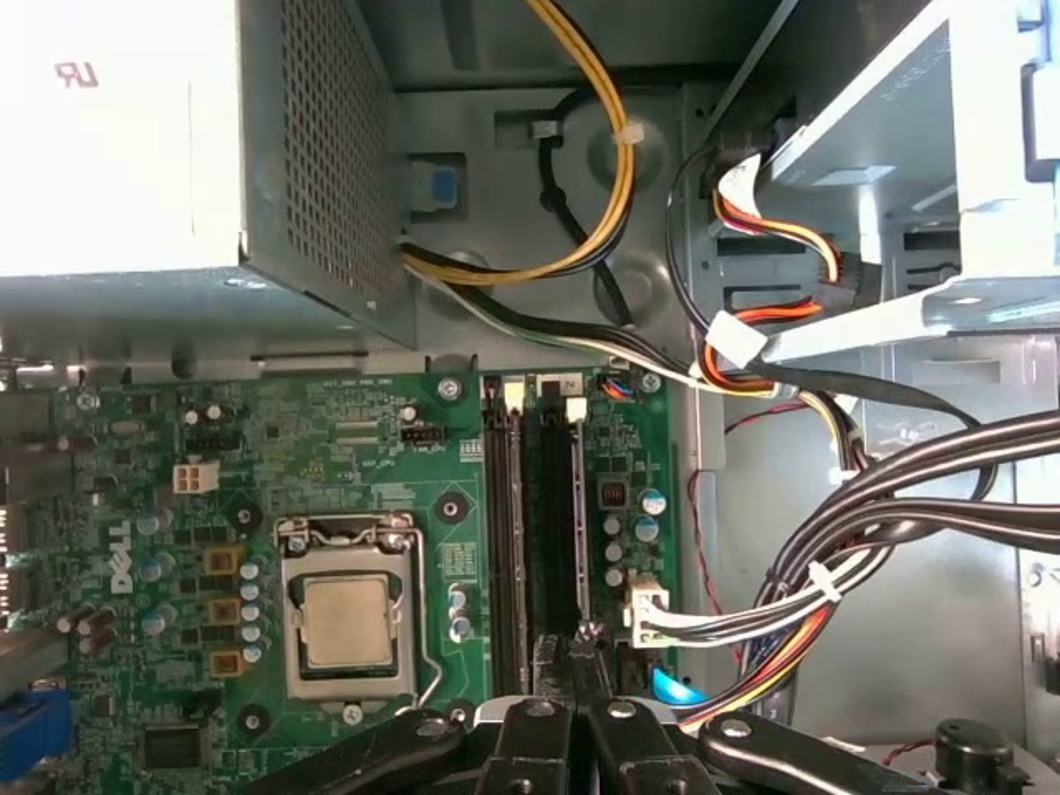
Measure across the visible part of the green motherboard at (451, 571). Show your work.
True span ≈ 23.3 cm
Edge pixels: (41, 597), (674, 558)
Span in the image = √((674 - 41)² + (597 - 558)²) = 634 px
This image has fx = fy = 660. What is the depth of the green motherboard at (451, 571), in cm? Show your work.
Distance from the camera = focal length · true span / span in the image = 660 · 23.3 / 634 = 24.3 cm
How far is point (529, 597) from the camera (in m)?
0.233
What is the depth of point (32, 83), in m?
0.097
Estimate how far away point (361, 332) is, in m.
0.187
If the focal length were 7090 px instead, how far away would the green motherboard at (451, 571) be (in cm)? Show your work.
Distance from the camera = focal length · true span / span in the image = 7090 · 23.3 / 634 = 260.6 cm
